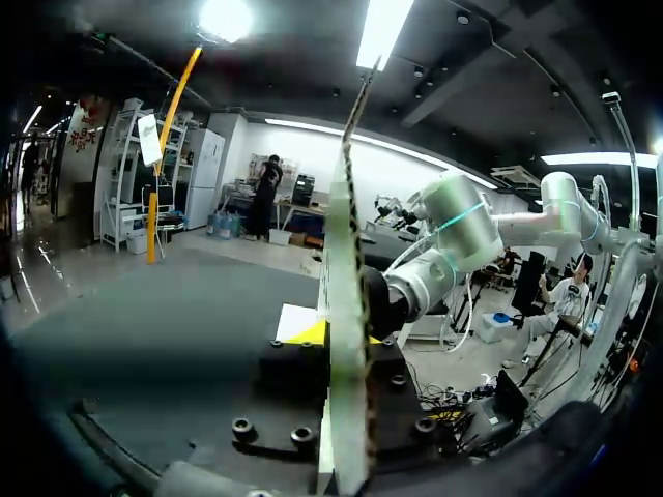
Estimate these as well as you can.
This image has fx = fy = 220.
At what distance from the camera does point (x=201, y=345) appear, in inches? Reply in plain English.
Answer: Relative to the camera, point (x=201, y=345) sits at a depth of 11 inches.
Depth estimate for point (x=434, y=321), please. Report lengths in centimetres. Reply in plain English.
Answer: Measured from the camera, point (x=434, y=321) is 162 centimetres away.
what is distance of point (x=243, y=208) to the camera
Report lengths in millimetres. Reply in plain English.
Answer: From where the picture was taken, point (x=243, y=208) is about 4314 millimetres away.
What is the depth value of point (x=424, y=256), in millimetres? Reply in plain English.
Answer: The depth of point (x=424, y=256) is 387 millimetres.
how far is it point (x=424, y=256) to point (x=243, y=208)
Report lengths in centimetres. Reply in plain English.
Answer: The actual distance between point (x=424, y=256) and point (x=243, y=208) is close to 450 centimetres.
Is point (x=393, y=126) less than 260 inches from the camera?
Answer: yes
